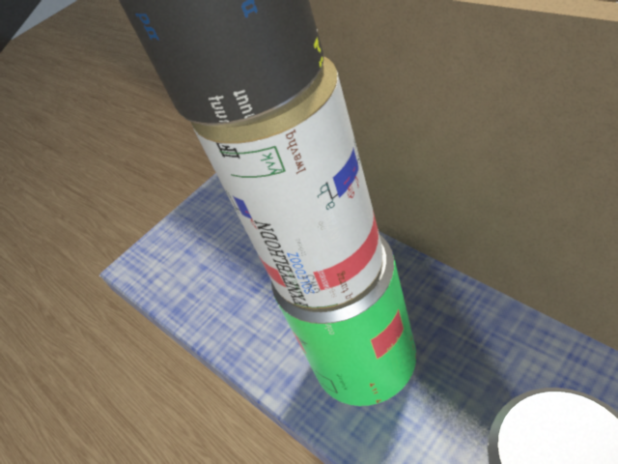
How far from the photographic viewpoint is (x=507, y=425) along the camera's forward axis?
20.0cm

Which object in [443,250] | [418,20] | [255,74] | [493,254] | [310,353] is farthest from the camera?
[443,250]

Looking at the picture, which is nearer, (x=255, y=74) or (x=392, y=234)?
(x=255, y=74)

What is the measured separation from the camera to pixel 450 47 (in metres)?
0.28

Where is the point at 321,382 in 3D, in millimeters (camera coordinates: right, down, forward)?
(8, 102, 362)

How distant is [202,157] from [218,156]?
2.18 m

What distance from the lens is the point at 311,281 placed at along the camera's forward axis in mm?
268

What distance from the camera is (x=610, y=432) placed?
18.9 centimetres

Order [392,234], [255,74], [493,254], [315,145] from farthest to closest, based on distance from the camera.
1. [392,234]
2. [493,254]
3. [315,145]
4. [255,74]

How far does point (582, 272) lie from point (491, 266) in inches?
2.80

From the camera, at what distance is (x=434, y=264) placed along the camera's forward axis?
42.8cm

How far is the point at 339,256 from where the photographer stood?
25.9cm

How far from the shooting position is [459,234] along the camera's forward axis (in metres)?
0.38

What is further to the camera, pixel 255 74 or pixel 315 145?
pixel 315 145

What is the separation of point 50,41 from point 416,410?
14.345 ft

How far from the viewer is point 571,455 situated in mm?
187

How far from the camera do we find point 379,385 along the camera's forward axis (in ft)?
1.12

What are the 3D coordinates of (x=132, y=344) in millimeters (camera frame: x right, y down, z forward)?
(-567, 362, 1709)

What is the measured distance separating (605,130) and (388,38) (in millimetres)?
126

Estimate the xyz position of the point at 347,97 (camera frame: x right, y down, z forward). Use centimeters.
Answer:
(2.7, -9.4, 37.0)

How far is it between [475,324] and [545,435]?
191 mm

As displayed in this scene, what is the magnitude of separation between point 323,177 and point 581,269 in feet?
0.61
